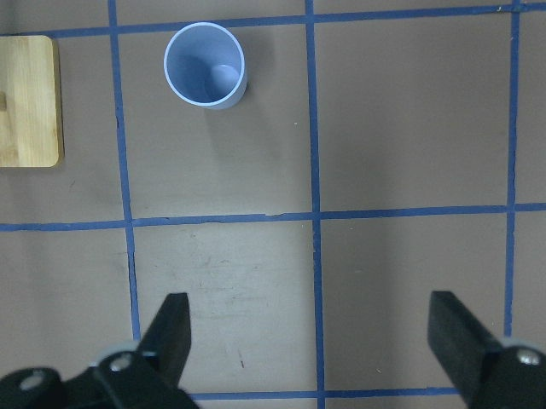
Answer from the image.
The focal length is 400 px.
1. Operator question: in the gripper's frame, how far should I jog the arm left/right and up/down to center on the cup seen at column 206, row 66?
left: 0.106m and up: 0.132m
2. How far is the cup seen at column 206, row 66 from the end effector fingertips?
0.381m
